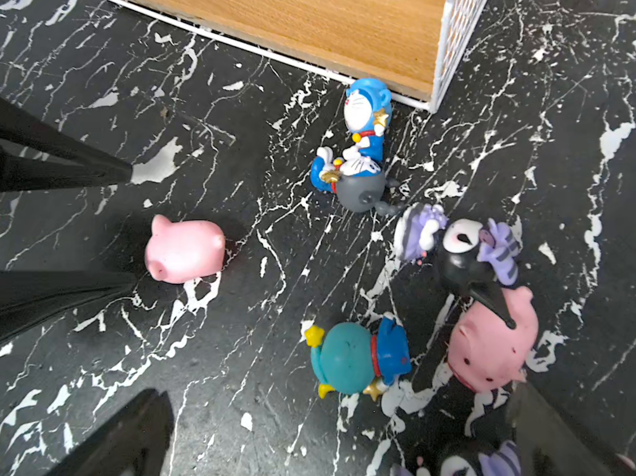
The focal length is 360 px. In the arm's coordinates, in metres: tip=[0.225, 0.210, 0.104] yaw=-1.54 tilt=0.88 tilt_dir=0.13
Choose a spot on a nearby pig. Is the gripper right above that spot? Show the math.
Nearby pig: at (492, 347)
Where the gripper would land: (364, 389)
Error right in the image ≈ 0.057 m
Error up in the image ≈ 0.016 m
Image right, in the arm's axes = (cos(yaw), sin(yaw)) = (cos(-1.54), sin(-1.54)) = (0.031, -1.000)
Image up, in the arm's axes = (-sin(yaw), cos(yaw)) = (1.000, 0.031)
Move = error right × image right + error up × image up = 0.057 × (0.031, -1.000) + 0.016 × (1.000, 0.031) = (0.018, -0.057) m
Target = tip + move = (0.225, 0.210) + (0.018, -0.057) = (0.243, 0.153) m
Length of the move = √(0.018² + (-0.057)²) = 0.060 m
Lined up (within 0.02 m)? 0.060 ≥ 0.02, so no
